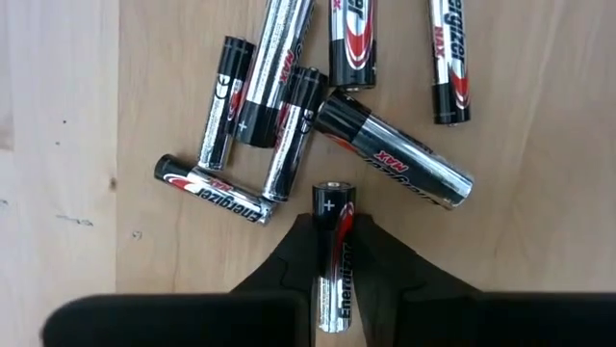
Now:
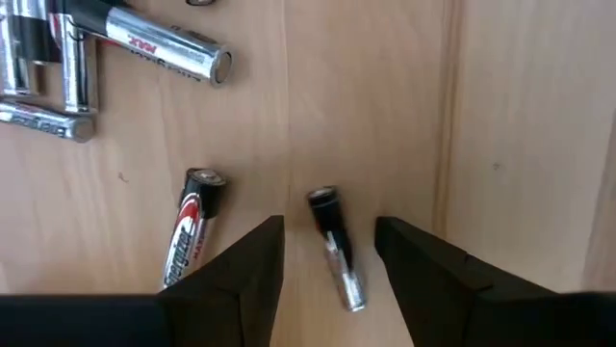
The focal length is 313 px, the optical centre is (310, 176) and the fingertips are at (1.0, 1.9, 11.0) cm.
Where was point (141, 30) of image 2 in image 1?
[396, 149]
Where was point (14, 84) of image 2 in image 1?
[210, 158]
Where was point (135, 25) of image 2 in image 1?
[390, 143]
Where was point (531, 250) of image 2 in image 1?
out of view
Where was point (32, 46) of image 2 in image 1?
[254, 131]
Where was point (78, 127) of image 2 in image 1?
[271, 215]
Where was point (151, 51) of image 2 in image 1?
[398, 169]
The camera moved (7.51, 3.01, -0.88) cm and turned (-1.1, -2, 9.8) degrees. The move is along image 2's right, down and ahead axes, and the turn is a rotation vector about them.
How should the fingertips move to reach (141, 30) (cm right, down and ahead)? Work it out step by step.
In image 1: (396, 149)
Lens distortion: small
Without the rotation = (396, 149) rotated by (1.1, 2, -9.8) degrees = (402, 127)
Parallax in x = 402 - 141 = 261 px
Pixels from centre = 402 - 310 = 92 px
Depth = (focal length * move right - pixels from centre * move ahead) / parallax = (313 * 7.51 - 92 * (-0.88)) / 261 = (2350.63 - (-80.96)) / 261 = 2431.59 / 261 = 9.3 cm
Right of the camera = (x - centre x) * depth / focal length = (141 - 310) * 9.3 / 313 = -5.0 cm
Down from the camera = (y - centre y) * depth / focal length = (30 - 176) * 9.3 / 313 = -4.3 cm
Offset = (right, down, depth) - fingertips = (-5.0, -4.3, 9.3) - (1.0, 1.9, 11.0) = (-6.0, -6.2, -1.7) cm
Between the fingers? no
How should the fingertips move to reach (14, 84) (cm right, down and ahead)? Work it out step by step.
In image 1: (210, 158)
Lens distortion: small
Without the rotation = (210, 158) rotated by (1.1, 2, -9.8) degrees = (220, 168)
Parallax in x = 220 - 14 = 206 px
Pixels from centre = 220 - 310 = -90 px
Depth = (focal length * move right - pixels from centre * move ahead) / parallax = (313 * 7.51 - (-90) * (-0.88)) / 206 = (2350.63 - 79.2) / 206 = 2271.43 / 206 = 11.0 cm
Right of the camera = (x - centre x) * depth / focal length = (14 - 310) * 11.0 / 313 = -10.4 cm
Down from the camera = (y - centre y) * depth / focal length = (84 - 176) * 11.0 / 313 = -3.2 cm
Offset = (right, down, depth) - fingertips = (-10.4, -3.2, 11.0) - (1.0, 1.9, 11.0) = (-11.4, -5.1, 0.0) cm
Between the fingers? no
